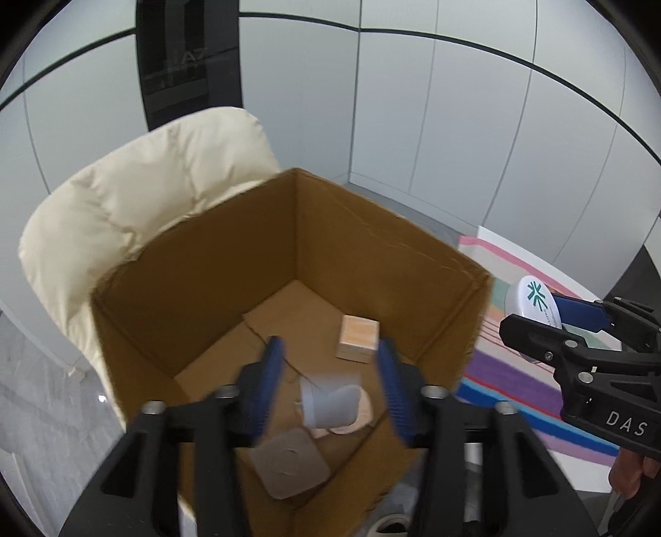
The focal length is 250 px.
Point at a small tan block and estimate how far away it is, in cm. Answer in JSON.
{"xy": [359, 334], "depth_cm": 34.9}
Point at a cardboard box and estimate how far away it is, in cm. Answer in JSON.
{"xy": [306, 254], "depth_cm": 40.8}
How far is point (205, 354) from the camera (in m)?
0.352
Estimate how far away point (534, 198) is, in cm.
87.2
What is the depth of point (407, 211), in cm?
140.1
